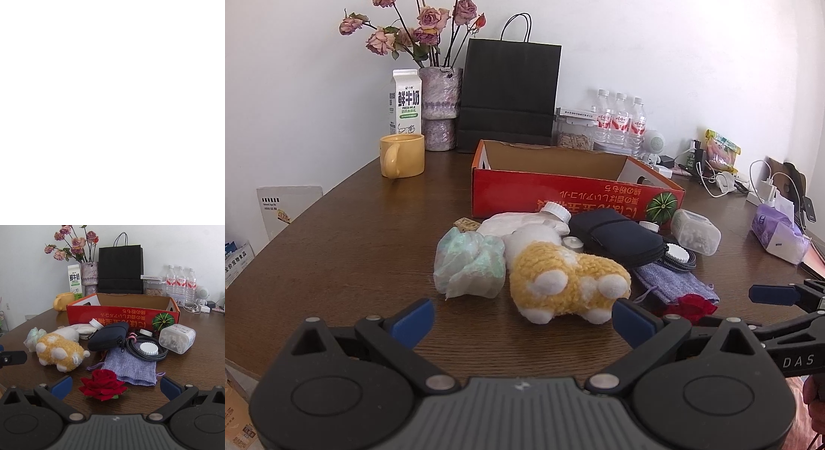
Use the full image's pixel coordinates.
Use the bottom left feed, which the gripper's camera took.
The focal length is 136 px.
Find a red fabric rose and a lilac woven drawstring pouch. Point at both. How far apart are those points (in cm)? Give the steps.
Red fabric rose: at (102, 384), depth ~ 16.6 cm
Lilac woven drawstring pouch: at (131, 368), depth ~ 22.6 cm
Offset in the image plane ~ 4.3 cm
Depth offset = 22.6 - 16.6 = 6.0 cm
Total distance = sqrt(offset in the image plane**2 + depth offset**2) = sqrt(4.3**2 + 6.0**2) = 7.4 cm
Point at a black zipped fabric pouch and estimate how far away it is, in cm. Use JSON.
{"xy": [108, 336], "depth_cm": 24.8}
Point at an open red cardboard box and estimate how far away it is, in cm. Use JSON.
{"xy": [123, 317], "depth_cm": 35.7}
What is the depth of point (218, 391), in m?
0.068
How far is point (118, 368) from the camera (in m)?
0.226
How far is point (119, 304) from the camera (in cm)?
57.3
